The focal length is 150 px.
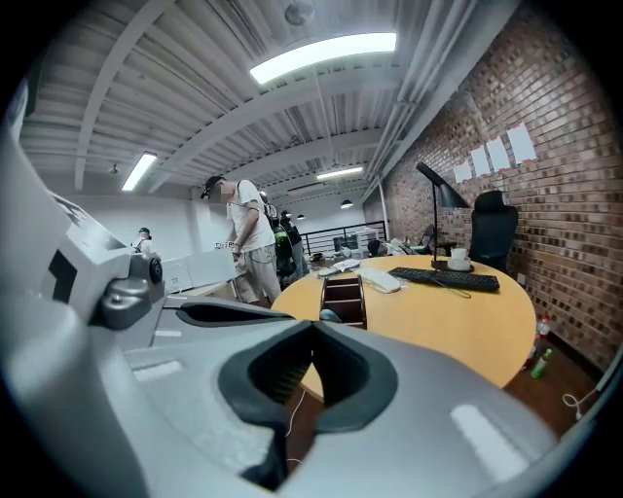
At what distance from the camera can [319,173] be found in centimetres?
359.3

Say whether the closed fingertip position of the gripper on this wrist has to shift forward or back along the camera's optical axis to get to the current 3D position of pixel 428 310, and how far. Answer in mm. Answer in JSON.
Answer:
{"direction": "forward", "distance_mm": 228}

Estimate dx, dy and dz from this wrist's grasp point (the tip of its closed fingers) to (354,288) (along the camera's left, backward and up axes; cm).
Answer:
(-11.5, -26.2, -5.3)

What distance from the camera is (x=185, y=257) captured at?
3.006 ft

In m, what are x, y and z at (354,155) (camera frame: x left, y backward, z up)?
(-1.205, -3.774, 2.691)

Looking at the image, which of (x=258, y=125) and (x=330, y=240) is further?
(x=330, y=240)

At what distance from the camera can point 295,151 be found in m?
2.990

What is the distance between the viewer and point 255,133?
7.508 ft

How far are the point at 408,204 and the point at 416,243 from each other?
950 millimetres

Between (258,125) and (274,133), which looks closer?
(258,125)

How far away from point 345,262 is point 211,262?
3.299 feet

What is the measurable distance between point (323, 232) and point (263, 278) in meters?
3.444

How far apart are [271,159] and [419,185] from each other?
330.3cm

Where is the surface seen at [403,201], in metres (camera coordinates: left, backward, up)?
(-2.304, -3.331, 1.177)

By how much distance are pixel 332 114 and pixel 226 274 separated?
9.800 ft

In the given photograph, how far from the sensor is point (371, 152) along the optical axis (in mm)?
3625

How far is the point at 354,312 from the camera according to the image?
326mm

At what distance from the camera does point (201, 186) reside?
12.146ft

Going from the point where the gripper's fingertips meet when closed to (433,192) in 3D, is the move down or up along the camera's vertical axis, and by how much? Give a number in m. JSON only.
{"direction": "up", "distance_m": 0.325}

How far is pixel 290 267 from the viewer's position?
2297 mm

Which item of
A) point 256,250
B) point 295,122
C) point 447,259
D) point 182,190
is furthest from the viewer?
point 182,190

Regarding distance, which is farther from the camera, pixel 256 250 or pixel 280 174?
pixel 280 174

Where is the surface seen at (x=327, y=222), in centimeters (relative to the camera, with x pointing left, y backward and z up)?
(-48.4, -490.6, 86.6)

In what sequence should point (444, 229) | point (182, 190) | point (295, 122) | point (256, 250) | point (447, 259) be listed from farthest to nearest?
point (182, 190) → point (295, 122) → point (444, 229) → point (256, 250) → point (447, 259)

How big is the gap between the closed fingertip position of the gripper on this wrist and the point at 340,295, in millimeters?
295

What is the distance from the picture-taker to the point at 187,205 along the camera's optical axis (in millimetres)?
3475

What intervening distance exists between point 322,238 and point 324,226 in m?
0.524
